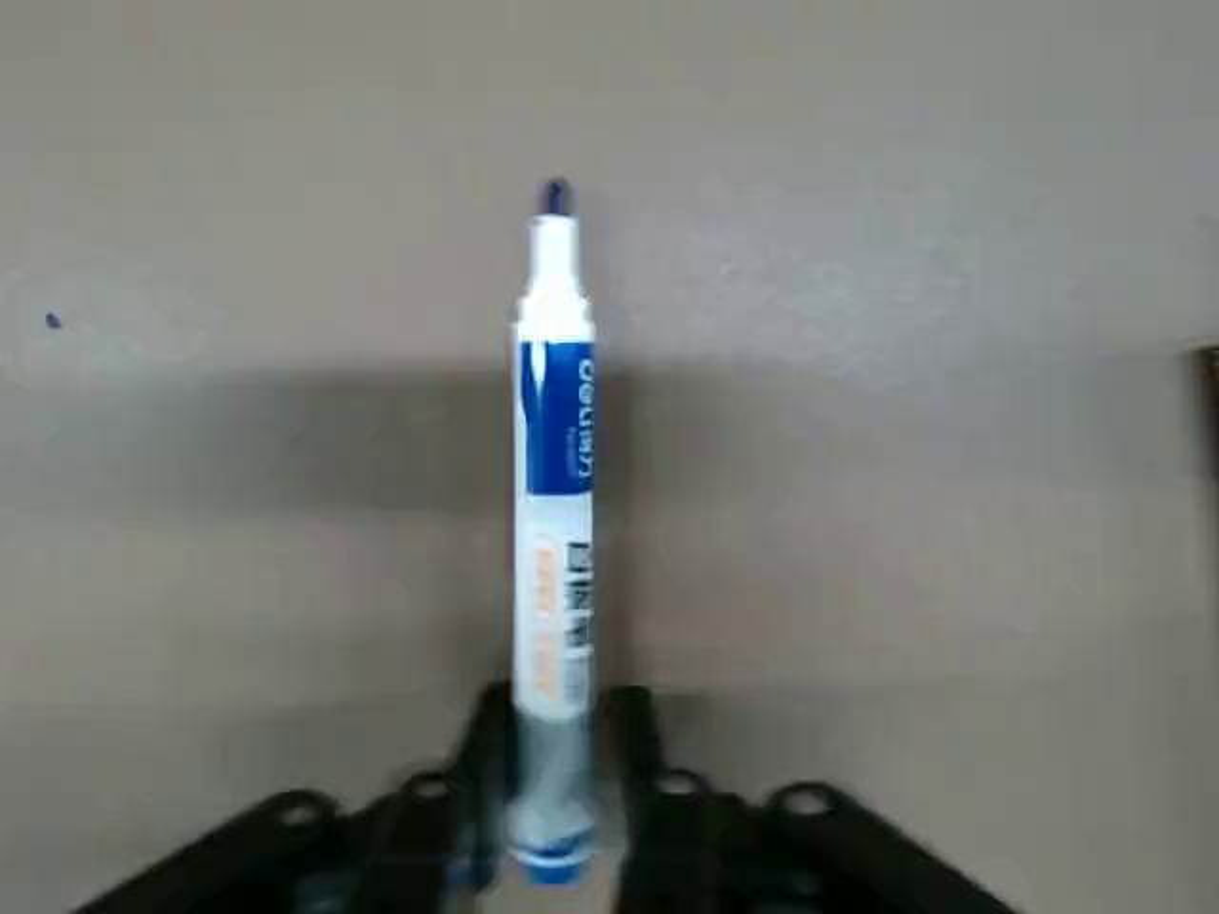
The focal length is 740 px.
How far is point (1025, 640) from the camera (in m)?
0.149
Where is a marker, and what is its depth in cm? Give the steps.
Position in the image: (555, 513)
Edge pixels: (512, 532), (592, 532)
Size in the image = 592 - 512 = 80 px
Physical size ≈ 1.5 cm
Depth = focal length · physical size / size in the image = 740 · 1.5 / 80 = 13.9 cm
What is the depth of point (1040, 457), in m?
0.146
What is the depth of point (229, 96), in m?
0.143
